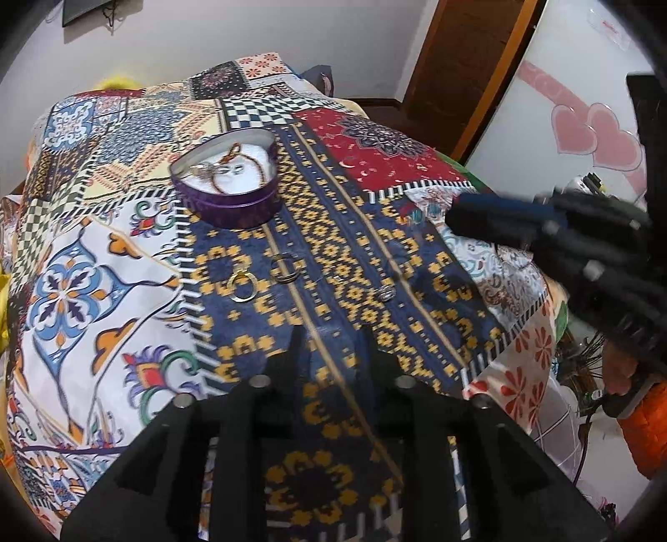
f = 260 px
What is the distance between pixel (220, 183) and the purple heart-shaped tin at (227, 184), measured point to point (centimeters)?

Approximately 0.6 centimeters.

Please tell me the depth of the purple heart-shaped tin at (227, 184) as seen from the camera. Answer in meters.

0.183 meters.

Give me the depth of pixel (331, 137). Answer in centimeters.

Approximately 25.8 centimeters.

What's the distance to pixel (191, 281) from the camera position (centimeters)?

15.0 centimeters.

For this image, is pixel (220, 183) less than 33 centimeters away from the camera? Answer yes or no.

yes

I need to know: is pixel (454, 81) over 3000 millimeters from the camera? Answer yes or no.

no

